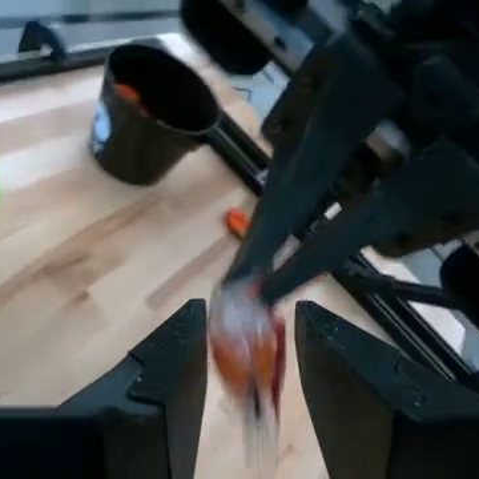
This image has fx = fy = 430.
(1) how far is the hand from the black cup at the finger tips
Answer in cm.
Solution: 38.3 cm.
